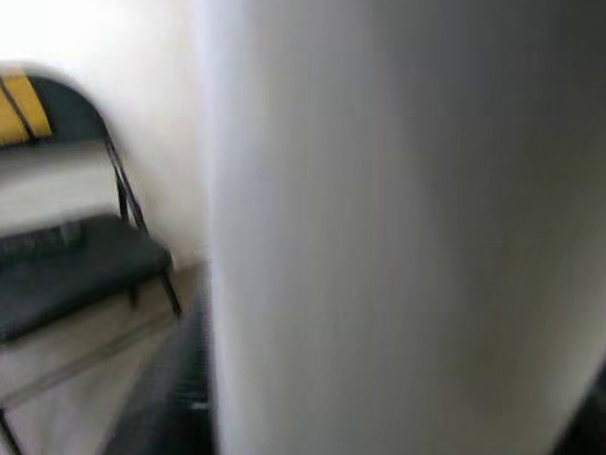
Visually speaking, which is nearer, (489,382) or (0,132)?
(489,382)

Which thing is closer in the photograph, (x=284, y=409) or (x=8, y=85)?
(x=284, y=409)

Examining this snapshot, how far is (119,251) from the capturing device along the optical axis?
87.4cm

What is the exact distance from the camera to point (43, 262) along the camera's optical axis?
83.6 cm

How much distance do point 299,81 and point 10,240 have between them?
996mm

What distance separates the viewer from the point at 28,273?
81.4cm

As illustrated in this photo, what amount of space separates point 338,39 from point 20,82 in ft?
3.27

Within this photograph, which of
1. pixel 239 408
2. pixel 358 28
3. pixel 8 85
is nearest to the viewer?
pixel 358 28

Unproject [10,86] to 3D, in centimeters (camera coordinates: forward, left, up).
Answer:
(81.0, 57.6, 27.7)

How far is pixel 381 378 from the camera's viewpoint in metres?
0.06

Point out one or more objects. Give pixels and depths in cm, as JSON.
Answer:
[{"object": "leg", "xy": [409, 231], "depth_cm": 4.9}]

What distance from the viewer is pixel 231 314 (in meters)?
0.07

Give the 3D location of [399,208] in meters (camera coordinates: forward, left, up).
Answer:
(0.048, -0.011, 0.002)

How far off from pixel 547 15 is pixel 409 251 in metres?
0.03

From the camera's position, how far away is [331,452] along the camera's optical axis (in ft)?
0.20

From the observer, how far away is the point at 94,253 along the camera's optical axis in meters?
0.87

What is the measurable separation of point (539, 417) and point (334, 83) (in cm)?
5.3

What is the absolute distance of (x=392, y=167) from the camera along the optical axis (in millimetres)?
48
